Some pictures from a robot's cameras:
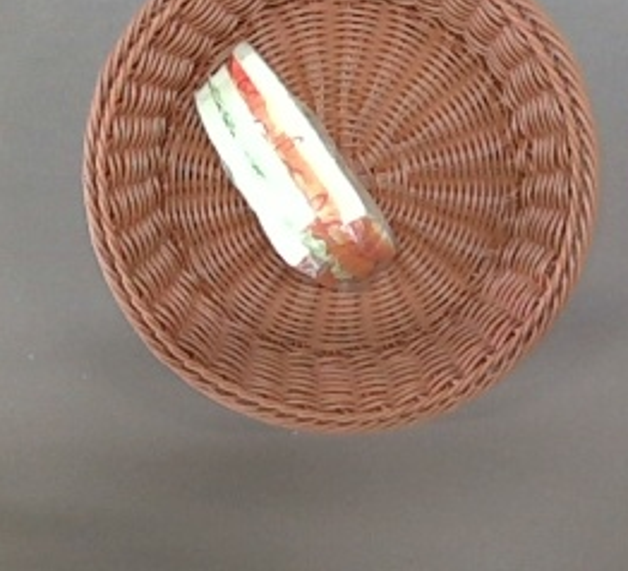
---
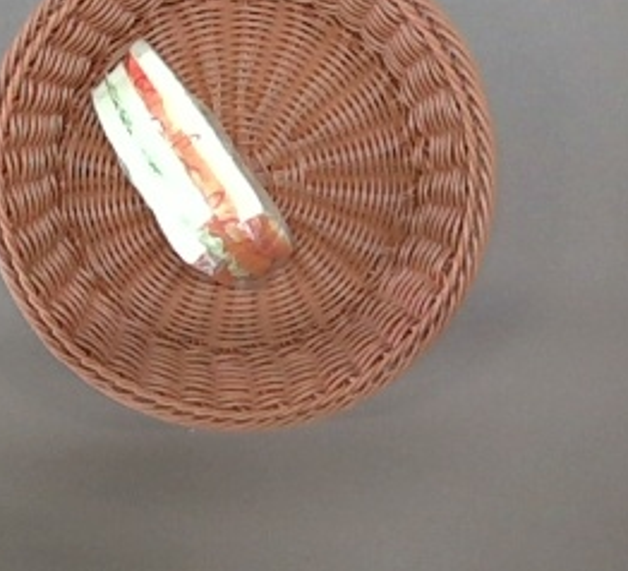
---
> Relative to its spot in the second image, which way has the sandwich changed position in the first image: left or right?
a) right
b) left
a
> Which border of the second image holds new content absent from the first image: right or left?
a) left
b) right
b
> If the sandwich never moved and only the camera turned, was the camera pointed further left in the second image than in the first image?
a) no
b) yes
a
